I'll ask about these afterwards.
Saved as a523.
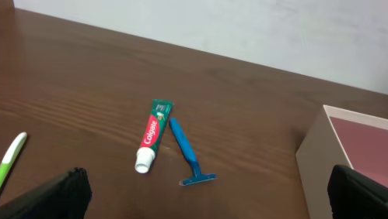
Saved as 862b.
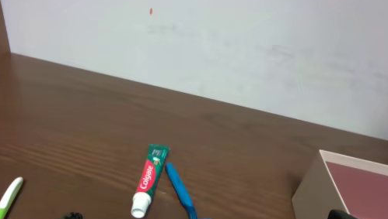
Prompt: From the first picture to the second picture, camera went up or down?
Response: Up.

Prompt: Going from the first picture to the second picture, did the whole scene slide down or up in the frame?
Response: Down.

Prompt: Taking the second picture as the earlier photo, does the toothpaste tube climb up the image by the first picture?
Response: Yes.

